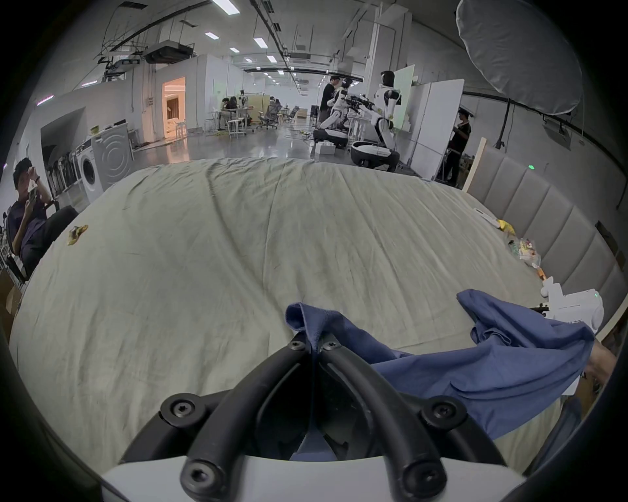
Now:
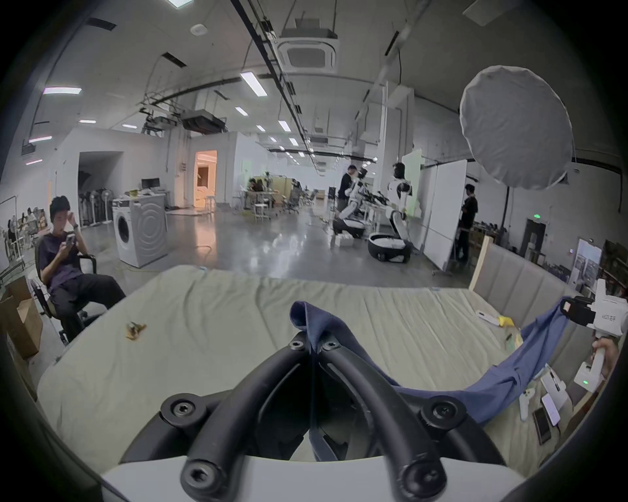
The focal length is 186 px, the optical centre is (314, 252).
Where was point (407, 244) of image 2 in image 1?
[393, 153]
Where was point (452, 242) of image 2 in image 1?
[441, 157]
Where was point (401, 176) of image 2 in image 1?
[390, 85]
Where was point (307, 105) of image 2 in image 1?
[287, 22]
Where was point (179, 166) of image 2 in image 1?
[145, 102]
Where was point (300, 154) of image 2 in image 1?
[280, 72]
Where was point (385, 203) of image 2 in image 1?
[370, 108]
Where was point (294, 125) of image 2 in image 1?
[272, 43]
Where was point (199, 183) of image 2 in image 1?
[169, 116]
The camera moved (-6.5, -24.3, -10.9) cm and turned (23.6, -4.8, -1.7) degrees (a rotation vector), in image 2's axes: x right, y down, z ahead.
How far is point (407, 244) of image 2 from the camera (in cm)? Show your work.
Match in image 1: (393, 153)
Lens distortion: too large to triangulate
Estimated depth ≈ 268.5 cm
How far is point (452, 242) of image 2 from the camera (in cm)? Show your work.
Match in image 1: (441, 157)
Lens distortion: too large to triangulate
Estimated depth ≈ 224.6 cm
